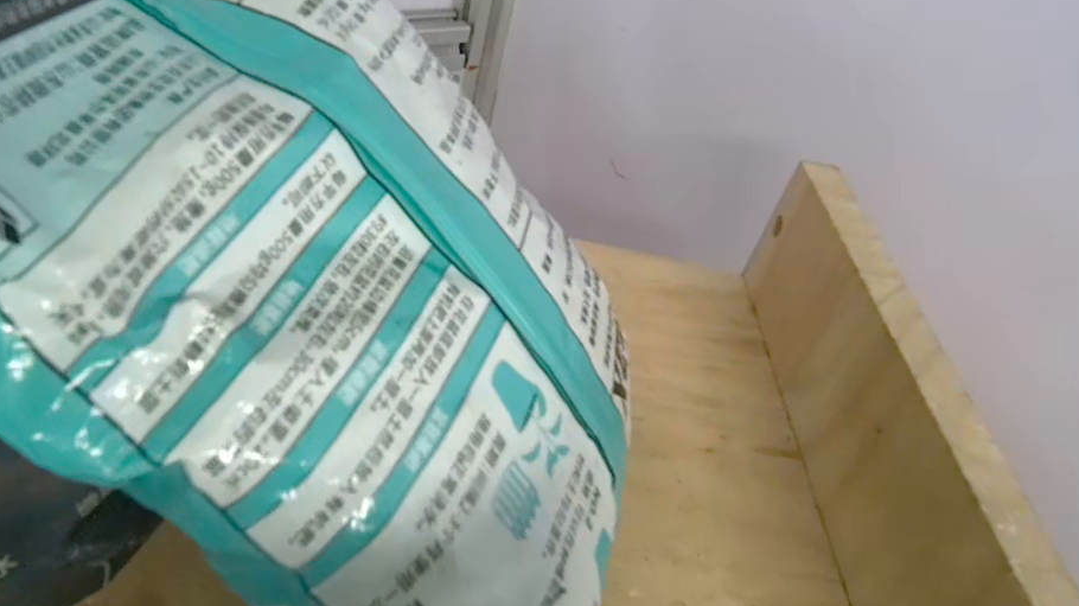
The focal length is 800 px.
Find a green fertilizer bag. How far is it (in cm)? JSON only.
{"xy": [38, 26], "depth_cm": 11.5}
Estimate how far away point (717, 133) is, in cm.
39.0
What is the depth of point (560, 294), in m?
0.169
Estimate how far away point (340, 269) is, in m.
0.131
